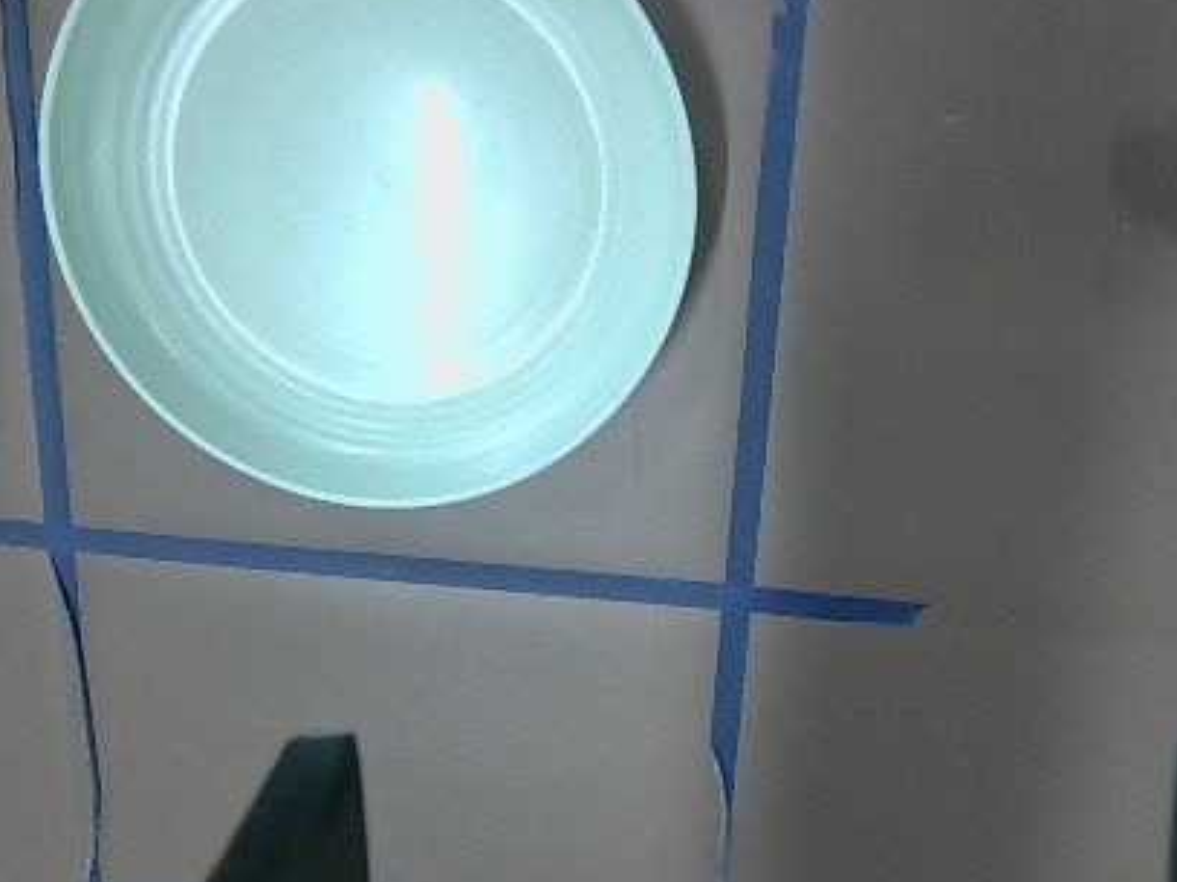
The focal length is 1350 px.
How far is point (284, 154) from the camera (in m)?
0.42
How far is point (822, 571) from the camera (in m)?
0.45
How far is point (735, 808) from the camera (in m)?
0.49
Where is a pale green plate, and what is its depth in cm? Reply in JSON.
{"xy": [371, 169], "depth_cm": 41.8}
